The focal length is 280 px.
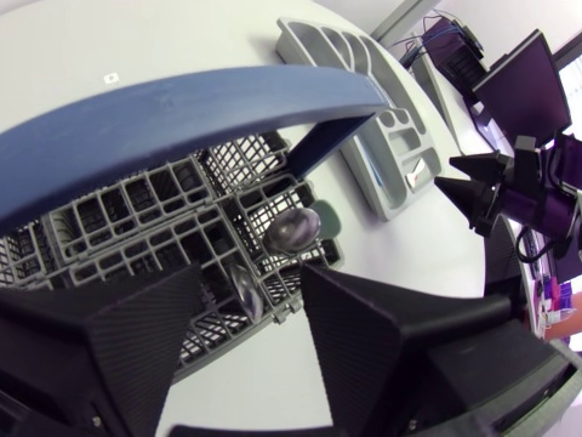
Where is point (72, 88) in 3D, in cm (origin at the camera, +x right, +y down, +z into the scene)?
(-24.9, -14.9, 21.5)

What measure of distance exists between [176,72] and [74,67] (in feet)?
0.46

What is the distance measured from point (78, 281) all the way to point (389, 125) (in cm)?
48.5

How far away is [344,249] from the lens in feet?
1.15

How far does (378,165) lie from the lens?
429 mm

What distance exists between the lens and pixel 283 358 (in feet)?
0.87

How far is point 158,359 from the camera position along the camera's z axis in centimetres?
6.8

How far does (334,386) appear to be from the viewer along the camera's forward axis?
75 mm

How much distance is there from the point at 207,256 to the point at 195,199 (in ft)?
0.11

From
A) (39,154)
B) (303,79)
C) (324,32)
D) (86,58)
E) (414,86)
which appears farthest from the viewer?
(414,86)

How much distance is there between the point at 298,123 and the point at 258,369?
0.839 ft

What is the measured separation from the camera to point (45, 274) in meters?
0.09

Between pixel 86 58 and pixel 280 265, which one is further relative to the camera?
pixel 86 58

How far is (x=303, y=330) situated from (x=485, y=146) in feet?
4.06

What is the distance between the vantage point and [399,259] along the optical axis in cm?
40.5

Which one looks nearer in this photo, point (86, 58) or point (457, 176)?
point (86, 58)

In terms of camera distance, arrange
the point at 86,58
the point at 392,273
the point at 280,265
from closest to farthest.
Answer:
the point at 280,265, the point at 86,58, the point at 392,273

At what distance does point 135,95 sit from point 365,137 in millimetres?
432

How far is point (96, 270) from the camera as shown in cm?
10.6

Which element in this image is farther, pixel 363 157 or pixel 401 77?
pixel 401 77

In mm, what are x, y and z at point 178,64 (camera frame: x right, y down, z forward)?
(-145, -203, 301)

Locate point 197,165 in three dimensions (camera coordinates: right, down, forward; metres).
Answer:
(-0.053, -0.030, 0.146)

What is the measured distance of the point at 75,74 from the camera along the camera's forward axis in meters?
0.22
